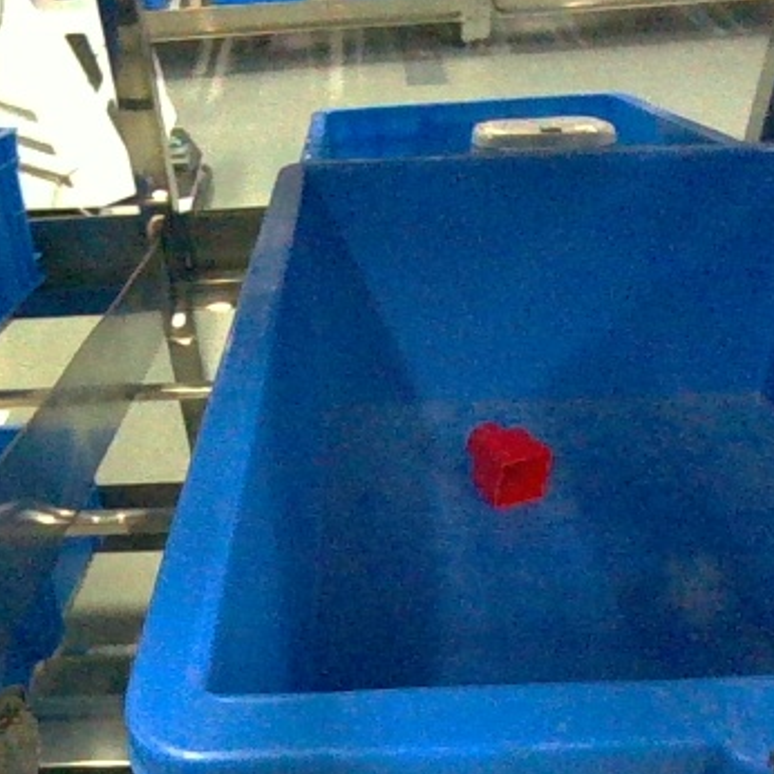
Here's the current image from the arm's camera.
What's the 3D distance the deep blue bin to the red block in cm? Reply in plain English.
About 37.4 centimeters.
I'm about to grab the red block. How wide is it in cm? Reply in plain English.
Probably around 5.1 centimeters.
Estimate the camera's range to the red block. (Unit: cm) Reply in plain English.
Roughly 52.2 centimeters from the viewpoint.
